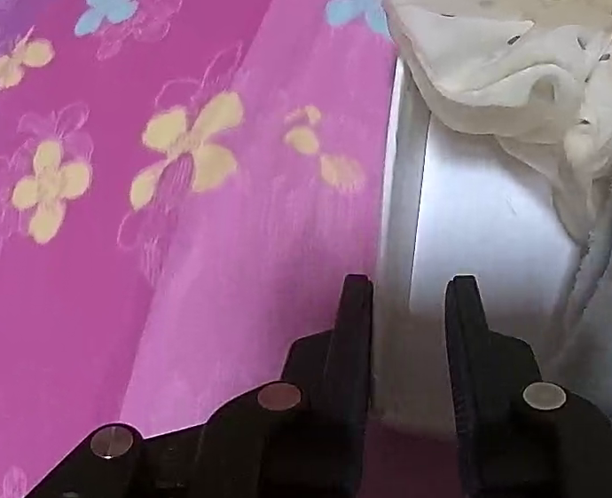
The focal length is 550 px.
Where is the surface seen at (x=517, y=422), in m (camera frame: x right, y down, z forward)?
(0.030, 0.027, 0.074)

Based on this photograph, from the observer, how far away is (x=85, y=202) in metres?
0.177

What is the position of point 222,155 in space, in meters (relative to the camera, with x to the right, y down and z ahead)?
(-0.027, -0.029, 0.172)

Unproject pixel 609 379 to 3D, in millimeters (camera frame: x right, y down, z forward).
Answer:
(60, 29, 97)

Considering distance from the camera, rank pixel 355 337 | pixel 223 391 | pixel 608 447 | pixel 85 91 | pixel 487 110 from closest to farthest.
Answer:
pixel 608 447, pixel 355 337, pixel 487 110, pixel 223 391, pixel 85 91

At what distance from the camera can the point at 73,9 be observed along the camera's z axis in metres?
0.227

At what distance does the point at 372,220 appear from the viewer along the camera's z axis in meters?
0.155

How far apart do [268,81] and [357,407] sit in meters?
0.129

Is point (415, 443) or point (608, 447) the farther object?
point (415, 443)

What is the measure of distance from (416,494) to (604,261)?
7.2 cm

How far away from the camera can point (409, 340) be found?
140 mm

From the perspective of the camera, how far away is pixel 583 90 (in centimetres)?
11.3

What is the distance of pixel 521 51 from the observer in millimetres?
116

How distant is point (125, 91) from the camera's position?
0.195m

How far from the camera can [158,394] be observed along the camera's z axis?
0.478ft

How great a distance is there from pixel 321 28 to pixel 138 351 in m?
0.127

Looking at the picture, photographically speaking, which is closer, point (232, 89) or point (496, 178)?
point (496, 178)

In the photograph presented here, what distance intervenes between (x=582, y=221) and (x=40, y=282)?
16.6 cm

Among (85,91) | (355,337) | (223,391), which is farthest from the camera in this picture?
(85,91)

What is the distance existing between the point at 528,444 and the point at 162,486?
53 millimetres

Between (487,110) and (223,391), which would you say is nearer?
(487,110)

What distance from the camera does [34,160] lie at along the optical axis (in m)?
0.190
